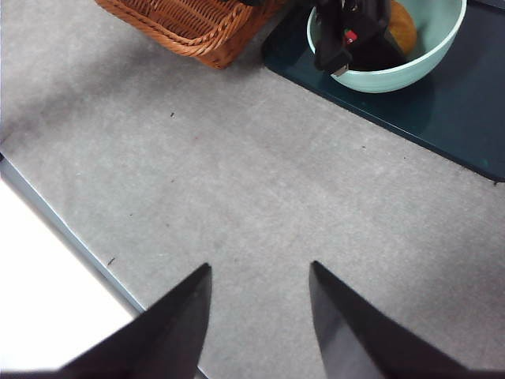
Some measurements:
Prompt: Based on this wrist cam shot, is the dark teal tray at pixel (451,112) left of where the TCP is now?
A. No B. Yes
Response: A

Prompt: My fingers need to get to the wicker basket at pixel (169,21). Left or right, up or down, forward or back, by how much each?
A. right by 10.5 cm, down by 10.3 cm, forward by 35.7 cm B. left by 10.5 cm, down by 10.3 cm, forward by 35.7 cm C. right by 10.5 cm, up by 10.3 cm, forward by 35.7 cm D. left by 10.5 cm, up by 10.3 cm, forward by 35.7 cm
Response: D

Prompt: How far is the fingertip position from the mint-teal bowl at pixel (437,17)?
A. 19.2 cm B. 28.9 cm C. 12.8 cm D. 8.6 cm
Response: B

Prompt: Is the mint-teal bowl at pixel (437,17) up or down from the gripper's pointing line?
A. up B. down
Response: A

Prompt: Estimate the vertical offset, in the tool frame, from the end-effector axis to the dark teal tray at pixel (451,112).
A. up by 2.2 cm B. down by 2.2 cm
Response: A

